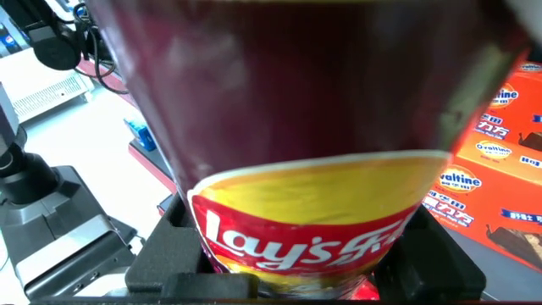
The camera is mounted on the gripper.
How far is the point at (80, 213) from where the picture was taken? Answer in a sentence.
Answer: The photo places the point at (80, 213) at a depth of 18.9 inches.
Is the point at (65, 182) or is the point at (494, 213) the farther one from the camera? Answer in a sentence.
Answer: Of the point at (65, 182) and the point at (494, 213), the one with the larger depth is the point at (65, 182).
How far off is the point at (56, 183) from whoever took this picture? Answer in a sentence.
Answer: The camera sees the point at (56, 183) at a depth of 20.3 inches.
